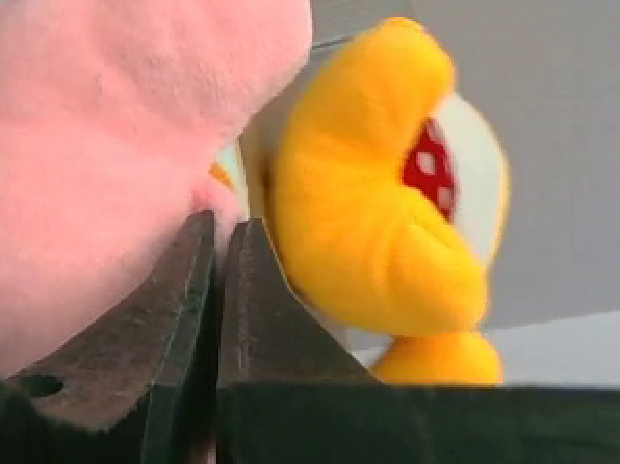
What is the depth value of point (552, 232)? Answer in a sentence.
In camera coordinates, point (552, 232) has a depth of 0.558 metres.
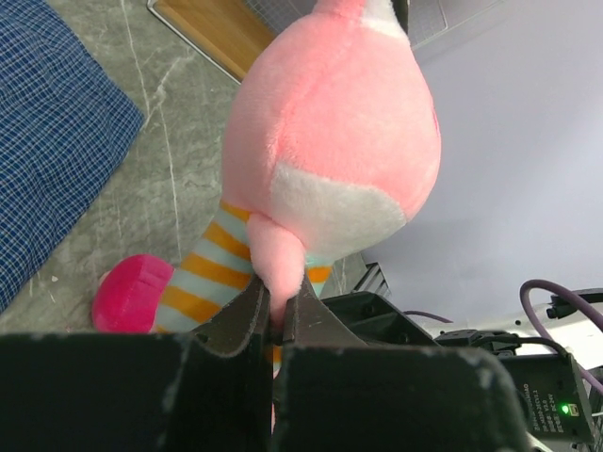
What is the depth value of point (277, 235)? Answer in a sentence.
In camera coordinates, point (277, 235) has a depth of 0.124 metres.
